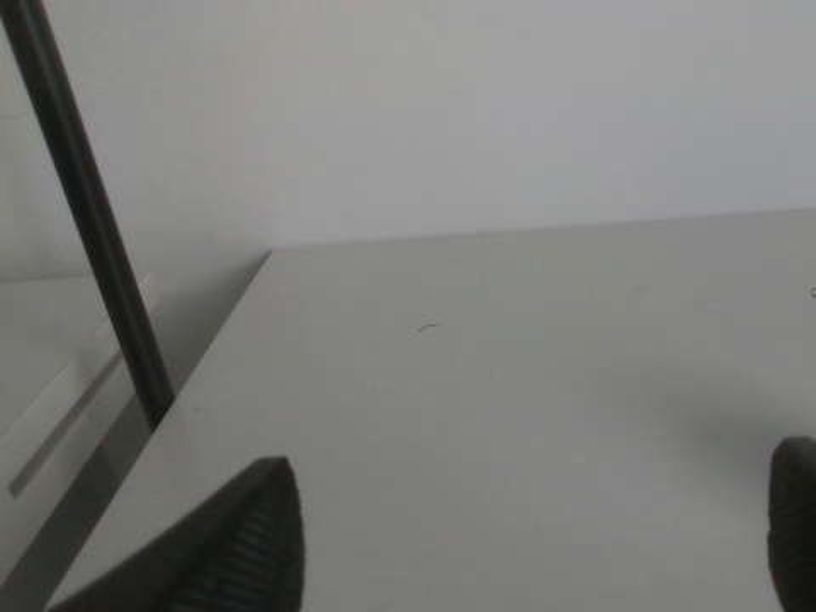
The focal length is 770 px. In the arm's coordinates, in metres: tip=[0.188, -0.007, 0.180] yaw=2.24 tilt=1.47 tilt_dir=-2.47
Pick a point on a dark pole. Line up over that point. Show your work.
Dark pole: at (90, 221)
Going straight down, the gripper lands: below the picture
Offset right in the picture ≈ -0.237 m
Offset up in the picture ≈ 0.303 m
Picture right, in the arm's axes = (cos(yaw), sin(yaw)) = (cos(2.24), sin(2.24)) = (-0.620, 0.784)
Picture up, in the arm's axes = (-sin(yaw), cos(yaw)) = (-0.784, -0.620)
Move = offset right * picture right + offset up * picture up = -0.237 * (-0.620, 0.784) + 0.303 * (-0.784, -0.620) = (-0.091, -0.374) m
New position = tip + move = (0.188, -0.007) + (-0.091, -0.374) = (0.097, -0.381) m
Distance to move = sqrt((-0.091)^2 + (-0.374)^2) = 0.385 m
Lined up to begin with (within 0.02 m)? 0.385 >= 0.02, so no
